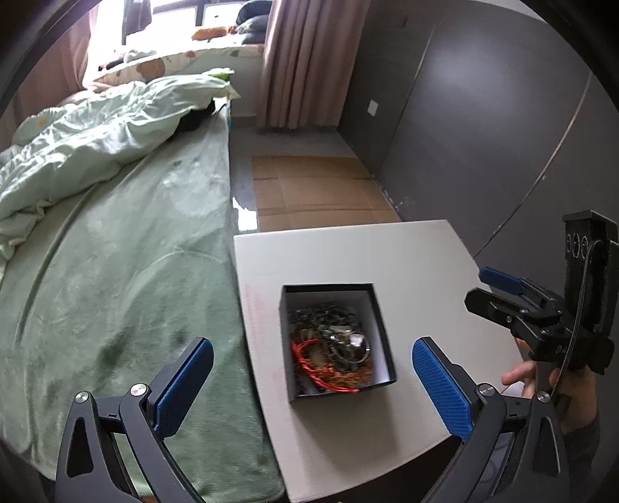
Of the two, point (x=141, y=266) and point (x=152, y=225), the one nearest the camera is point (x=141, y=266).
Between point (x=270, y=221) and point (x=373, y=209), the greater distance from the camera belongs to point (x=373, y=209).
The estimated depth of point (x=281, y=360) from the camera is 0.254 m.
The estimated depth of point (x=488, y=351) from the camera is 0.295 m.
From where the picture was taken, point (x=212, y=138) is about 0.523 m away.
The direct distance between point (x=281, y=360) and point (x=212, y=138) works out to 0.569 m.
